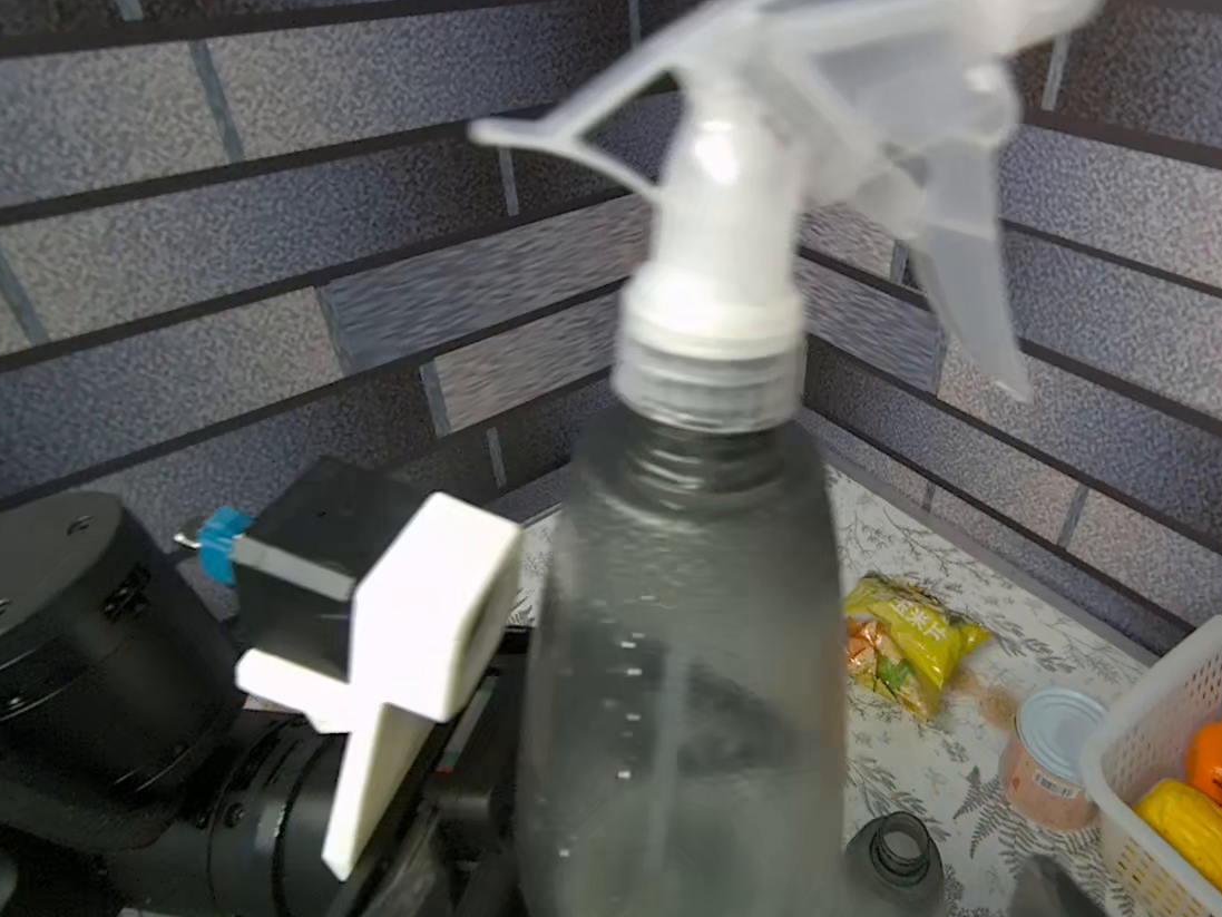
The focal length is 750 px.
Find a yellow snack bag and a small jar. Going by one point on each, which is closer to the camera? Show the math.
Yellow snack bag: pixel (909, 641), depth ≈ 63.4 cm
Small jar: pixel (1043, 784), depth ≈ 53.4 cm
Comparison: 53.4 < 63.4
Closer: small jar
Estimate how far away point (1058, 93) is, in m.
0.586
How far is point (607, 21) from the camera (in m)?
0.672
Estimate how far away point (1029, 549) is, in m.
0.771
